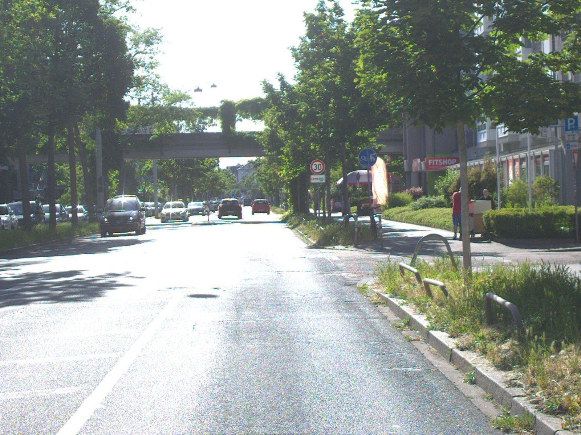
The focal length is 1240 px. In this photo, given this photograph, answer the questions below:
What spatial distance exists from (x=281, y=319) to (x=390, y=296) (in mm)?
3331

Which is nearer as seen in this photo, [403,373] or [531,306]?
[403,373]

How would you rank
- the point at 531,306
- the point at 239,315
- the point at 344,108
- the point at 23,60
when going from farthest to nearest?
the point at 23,60
the point at 344,108
the point at 239,315
the point at 531,306

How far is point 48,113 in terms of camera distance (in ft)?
161

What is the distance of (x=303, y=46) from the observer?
46.8 meters

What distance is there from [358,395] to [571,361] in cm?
173

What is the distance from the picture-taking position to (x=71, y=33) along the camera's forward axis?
5058 centimetres

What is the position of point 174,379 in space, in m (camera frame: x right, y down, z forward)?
(-0.99, 1.37, 10.53)

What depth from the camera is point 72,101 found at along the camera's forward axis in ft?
162

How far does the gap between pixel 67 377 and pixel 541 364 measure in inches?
157

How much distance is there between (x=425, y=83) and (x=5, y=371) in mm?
7498

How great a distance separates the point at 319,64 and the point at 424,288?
77.8ft

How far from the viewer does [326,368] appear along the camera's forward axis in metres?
11.4

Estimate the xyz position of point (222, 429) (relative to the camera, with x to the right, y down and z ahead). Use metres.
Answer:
(-0.45, 1.41, 8.33)

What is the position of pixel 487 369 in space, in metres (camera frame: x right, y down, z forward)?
(1.64, 1.26, 10.40)

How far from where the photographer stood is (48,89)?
1931 inches

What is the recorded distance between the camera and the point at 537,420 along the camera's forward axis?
8.27m

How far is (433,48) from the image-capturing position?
15.6m

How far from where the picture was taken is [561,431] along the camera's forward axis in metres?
7.77

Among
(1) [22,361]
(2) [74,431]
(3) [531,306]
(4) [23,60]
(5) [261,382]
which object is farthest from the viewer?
(4) [23,60]

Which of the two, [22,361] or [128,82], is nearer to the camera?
[22,361]

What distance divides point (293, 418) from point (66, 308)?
28.8 feet

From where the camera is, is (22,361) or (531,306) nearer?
(22,361)
